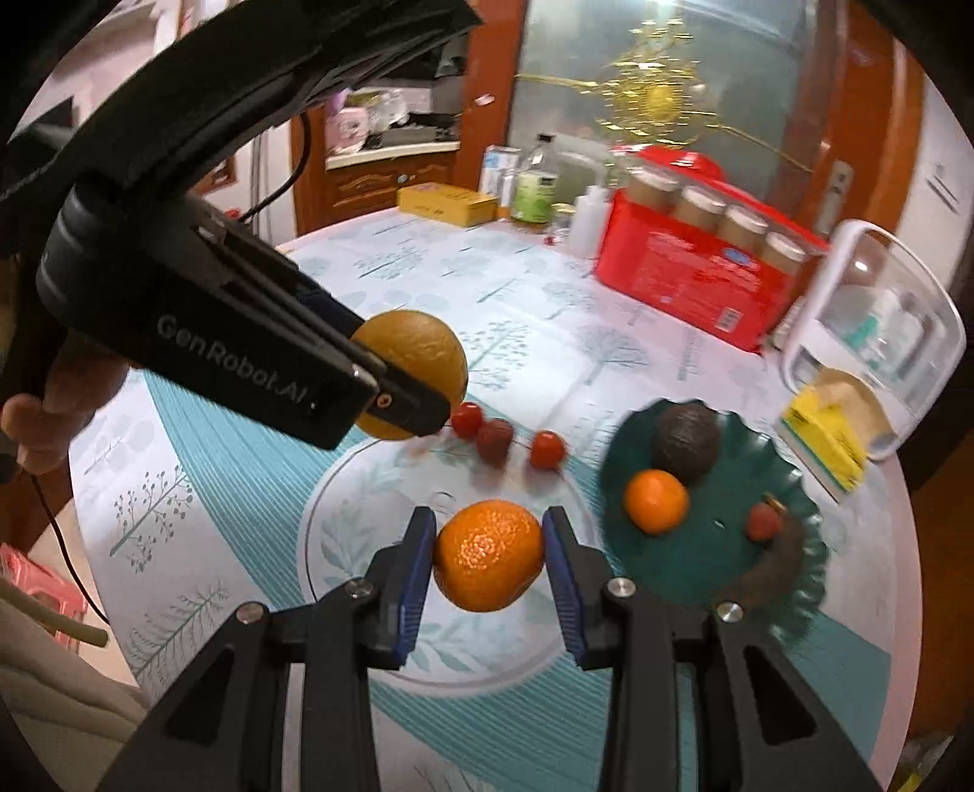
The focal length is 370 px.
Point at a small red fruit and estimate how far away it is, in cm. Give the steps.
Location: (461, 427)
Endpoints: (458, 436), (475, 403)
Size in pixels = sqrt((475 - 458)^2 + (436 - 403)^2) = 37 px
True size: about 2.7 cm
Distance = focal length * true size / size in pixels = 370 * 2.7 / 37 = 27.0 cm
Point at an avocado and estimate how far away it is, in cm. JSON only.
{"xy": [685, 449], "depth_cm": 24.2}
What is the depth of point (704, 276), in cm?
40.5
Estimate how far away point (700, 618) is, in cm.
6.8
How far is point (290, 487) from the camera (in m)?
0.233
